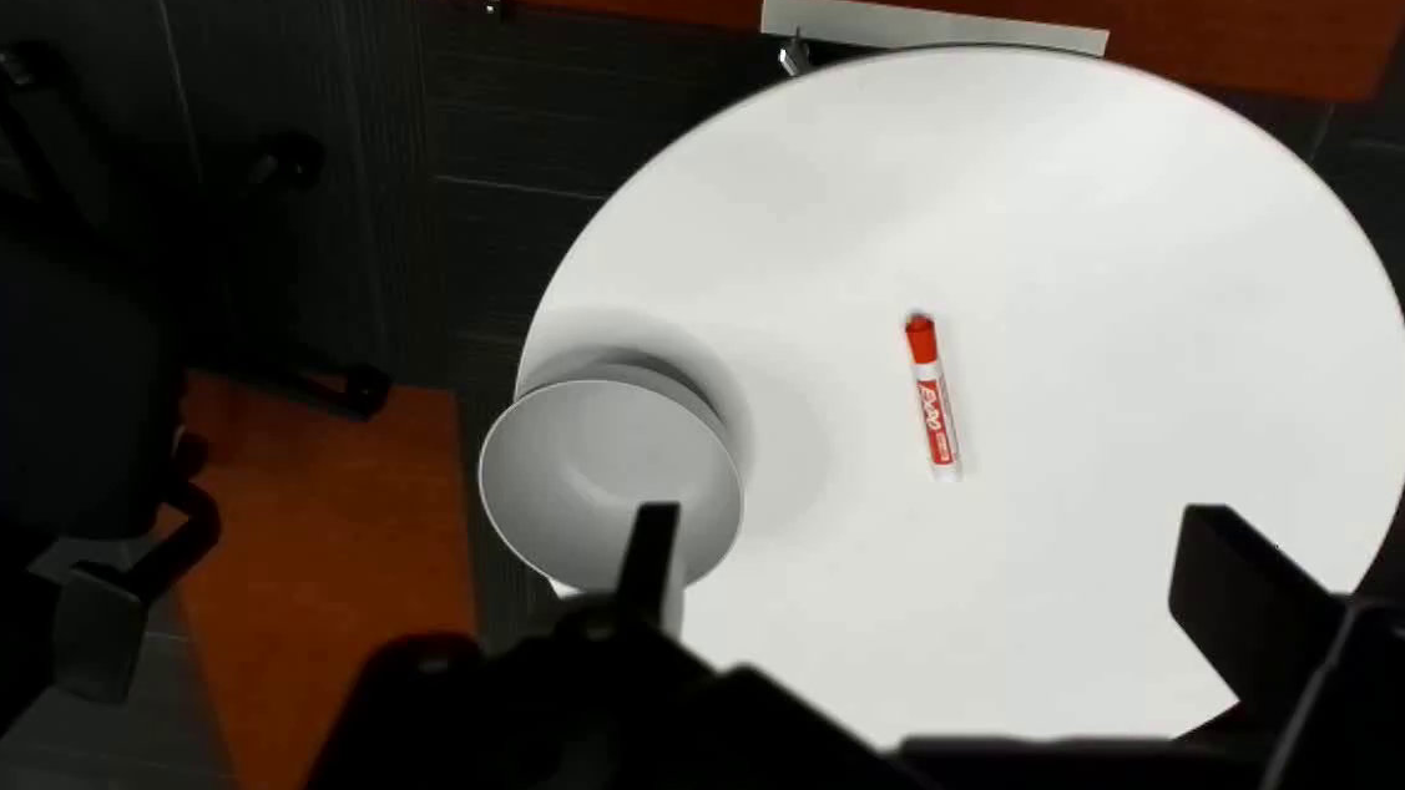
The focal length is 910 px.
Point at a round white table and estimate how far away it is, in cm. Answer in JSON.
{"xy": [1196, 234], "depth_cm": 53.0}
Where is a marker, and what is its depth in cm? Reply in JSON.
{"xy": [934, 401], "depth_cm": 59.1}
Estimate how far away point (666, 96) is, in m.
1.199
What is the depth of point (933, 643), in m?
0.712
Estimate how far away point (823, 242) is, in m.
0.550
